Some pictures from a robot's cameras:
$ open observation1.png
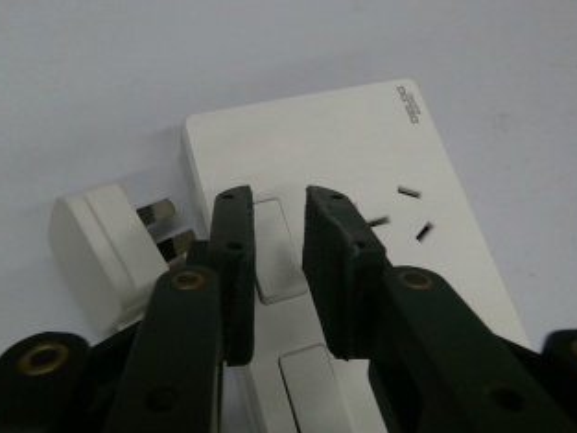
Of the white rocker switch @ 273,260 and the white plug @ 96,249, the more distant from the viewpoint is the white rocker switch.
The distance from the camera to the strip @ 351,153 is 13.2 cm.
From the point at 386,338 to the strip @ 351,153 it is 7.2 cm.
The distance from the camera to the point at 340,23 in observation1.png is 18.0 cm.
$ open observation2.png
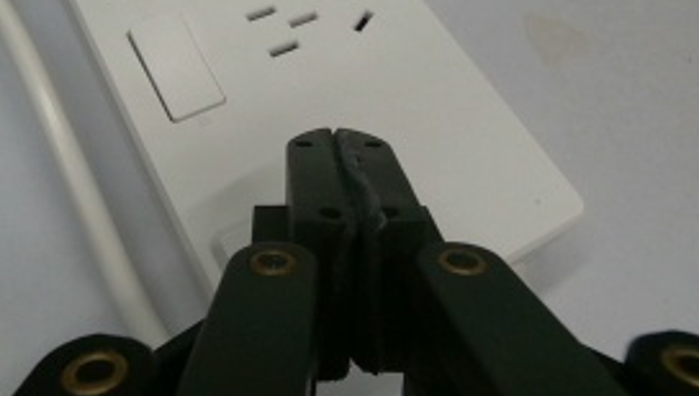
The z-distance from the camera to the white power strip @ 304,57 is 13.7 cm.
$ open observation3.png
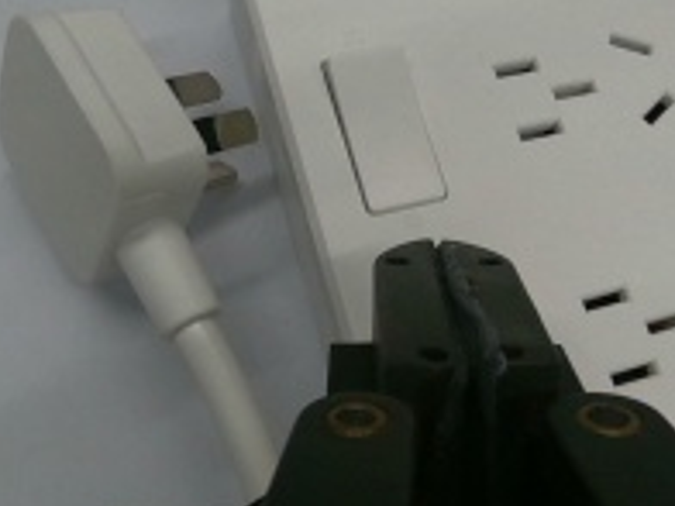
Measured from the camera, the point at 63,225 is 12.7 cm away.
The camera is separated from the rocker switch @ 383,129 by 12.5 cm.
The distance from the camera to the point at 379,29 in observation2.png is 14.5 cm.
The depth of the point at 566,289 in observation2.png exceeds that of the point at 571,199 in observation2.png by 2.0 cm.
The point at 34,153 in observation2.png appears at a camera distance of 14.1 cm.
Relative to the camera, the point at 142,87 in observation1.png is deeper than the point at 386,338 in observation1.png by 7.5 cm.
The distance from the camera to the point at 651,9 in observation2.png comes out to 20.3 cm.
